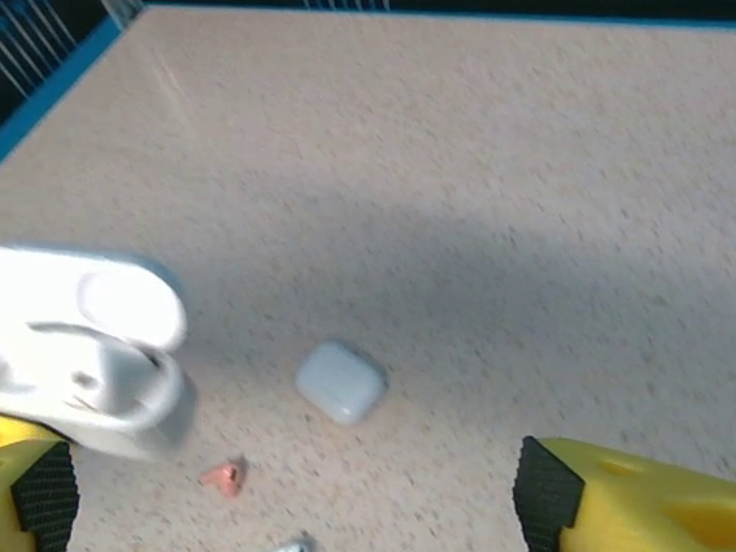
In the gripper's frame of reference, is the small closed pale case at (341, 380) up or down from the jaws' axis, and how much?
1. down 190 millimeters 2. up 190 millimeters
1. down 190 millimeters
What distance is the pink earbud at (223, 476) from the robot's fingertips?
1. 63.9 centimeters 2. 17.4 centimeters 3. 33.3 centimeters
3. 33.3 centimeters
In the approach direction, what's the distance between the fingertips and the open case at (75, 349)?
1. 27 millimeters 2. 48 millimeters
2. 48 millimeters
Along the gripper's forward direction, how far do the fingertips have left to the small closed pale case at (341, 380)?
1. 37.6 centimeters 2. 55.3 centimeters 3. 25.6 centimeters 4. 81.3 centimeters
3. 25.6 centimeters
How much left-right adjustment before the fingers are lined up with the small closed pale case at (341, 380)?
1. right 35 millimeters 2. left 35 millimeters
1. right 35 millimeters
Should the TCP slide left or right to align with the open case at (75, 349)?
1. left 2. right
1. left
